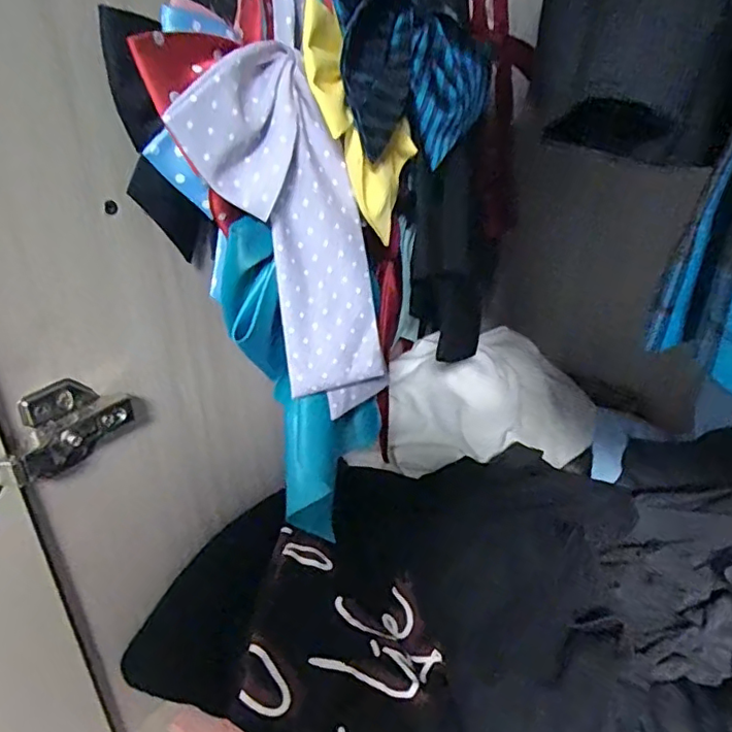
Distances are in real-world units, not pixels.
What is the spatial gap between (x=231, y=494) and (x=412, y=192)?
0.268 meters

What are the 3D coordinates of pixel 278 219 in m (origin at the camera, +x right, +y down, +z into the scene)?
(-0.046, -0.077, 0.322)

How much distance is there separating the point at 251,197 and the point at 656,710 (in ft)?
1.280

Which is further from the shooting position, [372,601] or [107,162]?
[372,601]

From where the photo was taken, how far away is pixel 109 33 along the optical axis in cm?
30.4

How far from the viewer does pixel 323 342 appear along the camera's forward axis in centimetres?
35.4

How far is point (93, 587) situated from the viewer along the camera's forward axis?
400 millimetres

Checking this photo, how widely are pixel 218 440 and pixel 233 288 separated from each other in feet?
0.591

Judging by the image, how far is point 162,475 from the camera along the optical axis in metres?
0.428

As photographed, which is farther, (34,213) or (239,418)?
(239,418)

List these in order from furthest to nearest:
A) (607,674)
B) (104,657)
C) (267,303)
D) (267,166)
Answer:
(104,657), (607,674), (267,303), (267,166)

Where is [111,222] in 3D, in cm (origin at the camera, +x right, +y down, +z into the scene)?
(-14.5, -8.2, 35.1)

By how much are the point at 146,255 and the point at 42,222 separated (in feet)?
0.222

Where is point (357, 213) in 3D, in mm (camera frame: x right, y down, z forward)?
(-5, -85, 343)

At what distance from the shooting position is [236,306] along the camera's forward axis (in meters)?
0.325

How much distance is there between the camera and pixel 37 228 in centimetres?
31.5

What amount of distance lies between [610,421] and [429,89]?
41.0 centimetres

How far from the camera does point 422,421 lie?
553mm

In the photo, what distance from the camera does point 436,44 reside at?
0.362m

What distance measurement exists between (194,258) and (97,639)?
26.4 cm

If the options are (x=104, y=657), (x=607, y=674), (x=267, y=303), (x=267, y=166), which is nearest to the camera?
(x=267, y=166)

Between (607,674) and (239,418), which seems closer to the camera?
(607,674)

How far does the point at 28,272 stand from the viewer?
316 mm
